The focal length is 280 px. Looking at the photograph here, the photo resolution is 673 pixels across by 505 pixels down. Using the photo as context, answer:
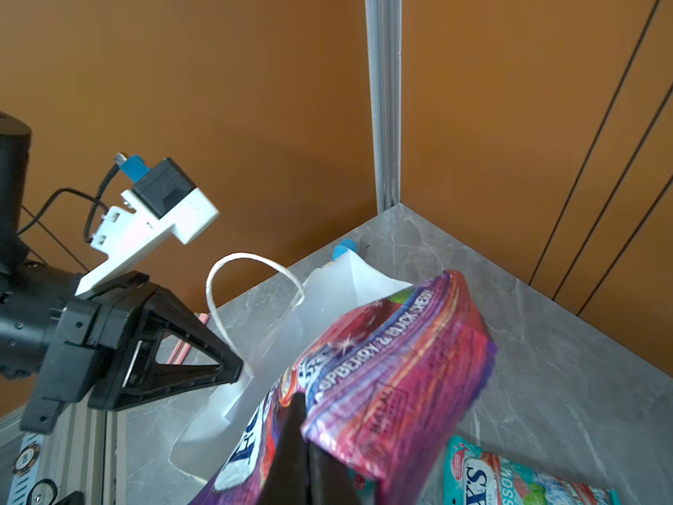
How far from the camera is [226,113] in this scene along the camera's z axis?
0.452 meters

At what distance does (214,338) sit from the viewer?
19.3 cm

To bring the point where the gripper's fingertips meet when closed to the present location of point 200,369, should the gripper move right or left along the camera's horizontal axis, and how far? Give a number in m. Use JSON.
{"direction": "left", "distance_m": 0.088}

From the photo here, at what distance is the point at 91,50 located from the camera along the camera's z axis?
1.066ft

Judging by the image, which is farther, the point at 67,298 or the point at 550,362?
the point at 550,362

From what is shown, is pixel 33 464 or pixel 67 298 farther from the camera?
pixel 33 464

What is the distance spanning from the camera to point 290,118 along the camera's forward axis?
51.5cm

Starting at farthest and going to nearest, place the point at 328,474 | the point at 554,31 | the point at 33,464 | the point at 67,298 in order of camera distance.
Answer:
the point at 33,464 → the point at 554,31 → the point at 67,298 → the point at 328,474

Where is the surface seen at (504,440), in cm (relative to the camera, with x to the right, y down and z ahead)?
(20.9, 22.3, 39.1)

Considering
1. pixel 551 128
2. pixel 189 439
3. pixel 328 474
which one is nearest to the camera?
pixel 328 474

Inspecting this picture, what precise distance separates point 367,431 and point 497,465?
15.01 inches

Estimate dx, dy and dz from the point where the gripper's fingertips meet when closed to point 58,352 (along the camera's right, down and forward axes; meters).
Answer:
(-0.125, -0.002, 0.031)

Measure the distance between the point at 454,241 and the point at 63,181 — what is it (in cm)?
70.4

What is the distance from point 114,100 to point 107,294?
1.175 feet

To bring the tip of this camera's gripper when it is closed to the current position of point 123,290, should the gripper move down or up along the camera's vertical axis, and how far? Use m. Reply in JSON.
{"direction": "up", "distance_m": 0.026}

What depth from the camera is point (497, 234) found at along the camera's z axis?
545 millimetres

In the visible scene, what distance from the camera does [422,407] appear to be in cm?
7.8

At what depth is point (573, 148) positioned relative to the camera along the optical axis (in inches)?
15.18

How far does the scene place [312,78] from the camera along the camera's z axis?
0.500 m

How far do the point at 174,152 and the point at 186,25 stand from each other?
168mm

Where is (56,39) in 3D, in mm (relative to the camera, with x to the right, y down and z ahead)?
(-340, -242, 303)

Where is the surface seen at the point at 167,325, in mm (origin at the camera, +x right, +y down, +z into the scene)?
(-109, 44, 173)

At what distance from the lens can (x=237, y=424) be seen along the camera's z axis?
0.211m

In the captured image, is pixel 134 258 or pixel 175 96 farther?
pixel 175 96

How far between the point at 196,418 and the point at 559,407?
451mm

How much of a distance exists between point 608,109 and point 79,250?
0.743 m

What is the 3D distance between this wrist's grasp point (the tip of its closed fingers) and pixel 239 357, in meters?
0.127
